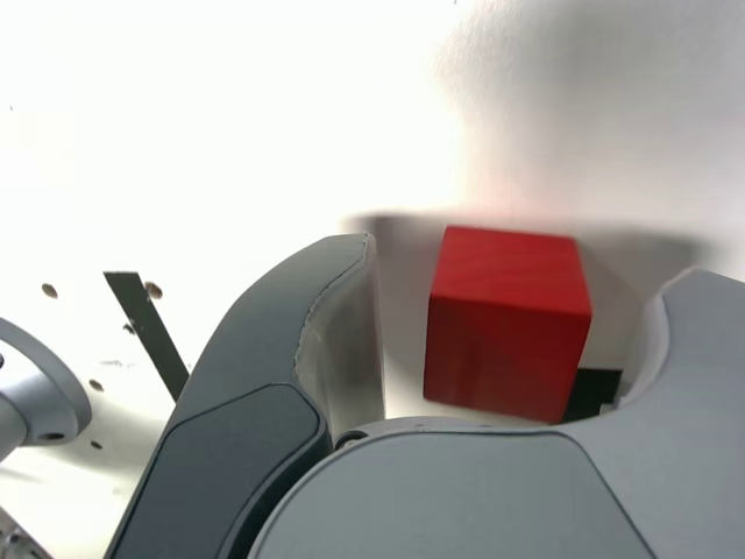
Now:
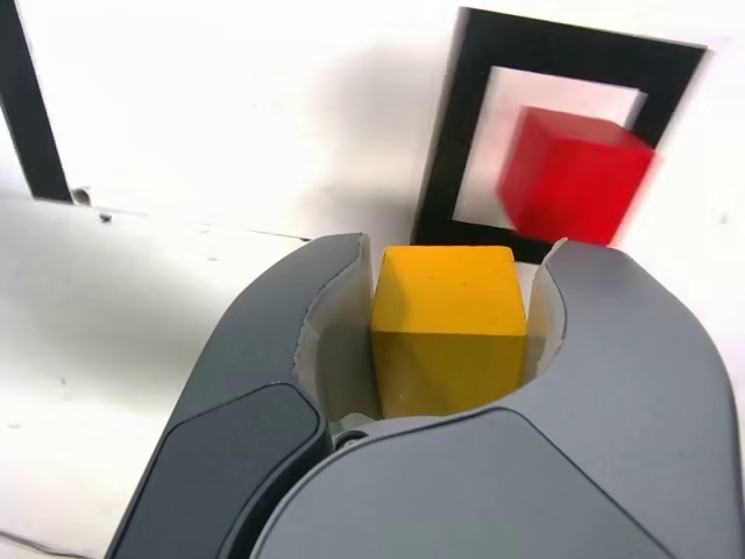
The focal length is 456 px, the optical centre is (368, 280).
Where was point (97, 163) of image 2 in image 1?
hidden
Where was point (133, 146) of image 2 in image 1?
hidden
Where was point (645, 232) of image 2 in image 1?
out of view
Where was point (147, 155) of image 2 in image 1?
hidden
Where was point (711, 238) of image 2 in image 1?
out of view
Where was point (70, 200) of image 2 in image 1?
hidden
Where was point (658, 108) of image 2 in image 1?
out of view
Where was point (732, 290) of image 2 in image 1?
out of view
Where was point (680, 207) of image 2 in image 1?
out of view
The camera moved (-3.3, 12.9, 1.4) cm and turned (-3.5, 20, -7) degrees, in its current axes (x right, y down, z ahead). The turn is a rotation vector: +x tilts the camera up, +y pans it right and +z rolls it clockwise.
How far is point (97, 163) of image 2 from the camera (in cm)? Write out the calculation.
In image 1: hidden, so can't triangulate
Depth ≈ 21.2 cm
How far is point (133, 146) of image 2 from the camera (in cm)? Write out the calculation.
In image 1: hidden, so can't triangulate
Depth ≈ 20.6 cm
